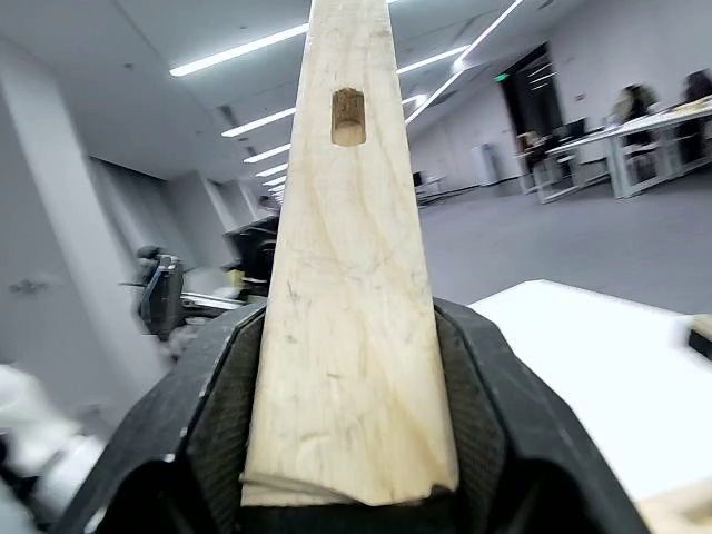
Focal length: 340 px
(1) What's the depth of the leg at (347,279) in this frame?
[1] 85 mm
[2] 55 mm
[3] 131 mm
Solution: [1]
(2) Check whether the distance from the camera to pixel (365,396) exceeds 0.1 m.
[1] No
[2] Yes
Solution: [1]
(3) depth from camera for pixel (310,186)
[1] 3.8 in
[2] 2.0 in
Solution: [1]
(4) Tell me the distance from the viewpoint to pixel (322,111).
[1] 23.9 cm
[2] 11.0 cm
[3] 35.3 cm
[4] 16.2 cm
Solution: [2]
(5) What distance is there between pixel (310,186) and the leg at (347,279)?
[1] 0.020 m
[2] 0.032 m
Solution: [2]
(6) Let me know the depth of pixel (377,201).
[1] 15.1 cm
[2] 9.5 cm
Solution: [2]
